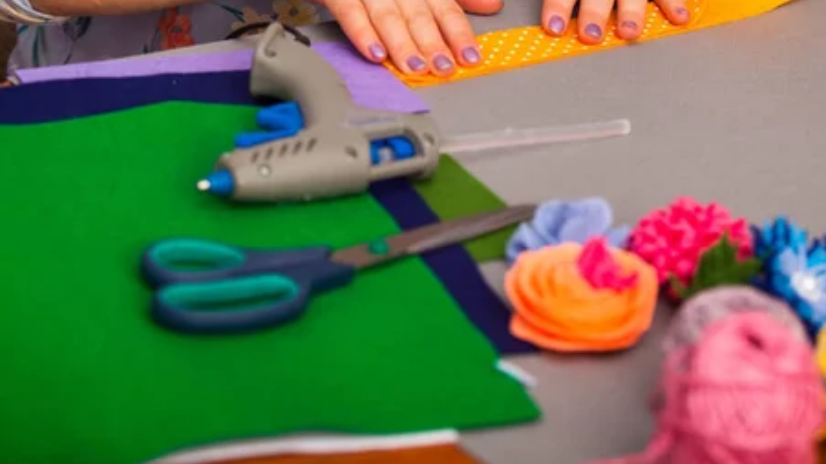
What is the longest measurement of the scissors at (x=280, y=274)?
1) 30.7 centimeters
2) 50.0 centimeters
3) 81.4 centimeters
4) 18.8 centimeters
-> 4
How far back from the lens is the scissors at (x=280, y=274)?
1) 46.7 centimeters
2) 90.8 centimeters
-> 2
